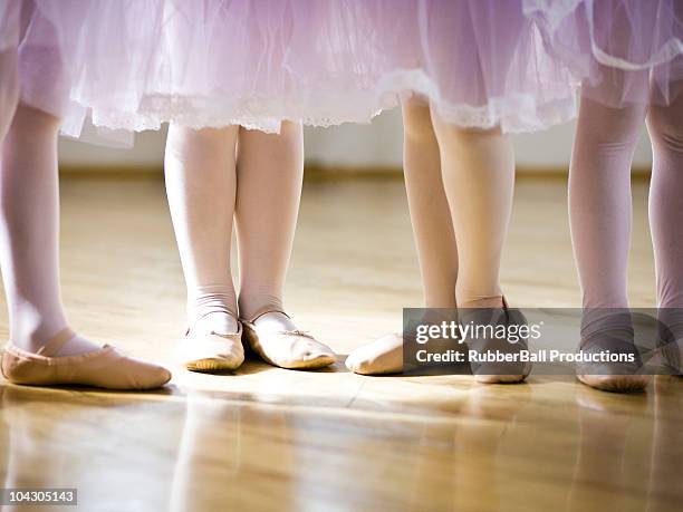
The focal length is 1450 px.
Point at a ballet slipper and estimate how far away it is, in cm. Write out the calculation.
Position in the image: (392, 350)
Endpoints: (349, 369), (455, 317)
Size in the image = sqrt((455 - 349)^2 + (369 - 317)^2) = 118 px
True size ≈ 13.0 cm
Distance from the camera = focal length * true size / size in the image = 1450 * 13.0 / 118 = 159.7 cm
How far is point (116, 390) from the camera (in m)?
1.506
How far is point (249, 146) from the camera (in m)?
1.676
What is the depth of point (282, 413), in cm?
144.6
